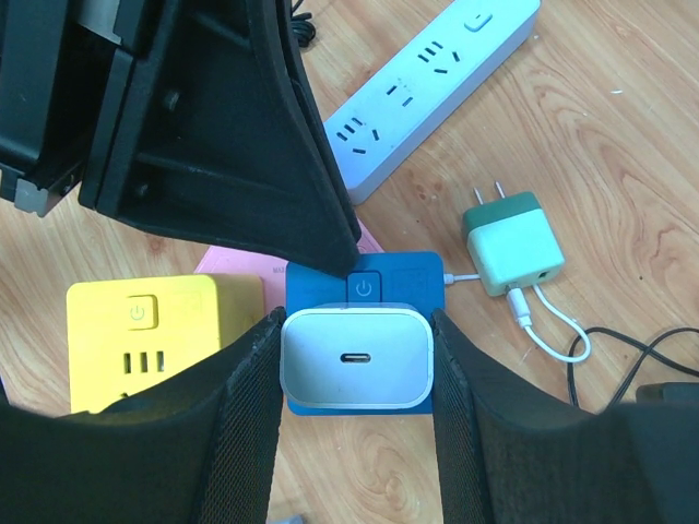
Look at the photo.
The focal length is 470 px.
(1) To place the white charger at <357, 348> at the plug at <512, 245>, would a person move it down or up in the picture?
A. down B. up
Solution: B
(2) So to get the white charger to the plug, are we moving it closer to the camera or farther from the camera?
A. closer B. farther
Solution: B
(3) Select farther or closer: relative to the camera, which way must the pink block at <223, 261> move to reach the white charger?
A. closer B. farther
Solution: A
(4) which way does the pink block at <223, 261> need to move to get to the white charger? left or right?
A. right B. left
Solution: A
